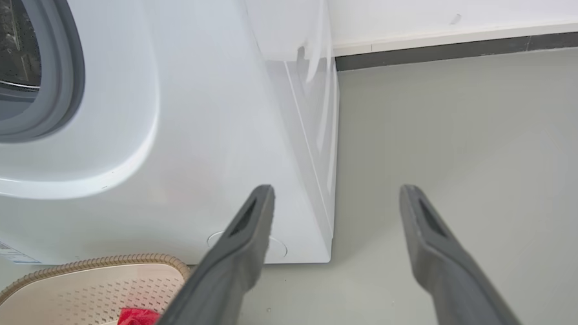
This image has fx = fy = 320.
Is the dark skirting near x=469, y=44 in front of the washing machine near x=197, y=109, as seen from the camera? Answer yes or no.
no
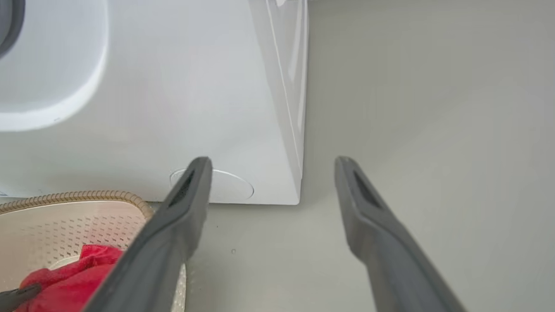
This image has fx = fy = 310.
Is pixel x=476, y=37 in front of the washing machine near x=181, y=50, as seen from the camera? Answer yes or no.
no
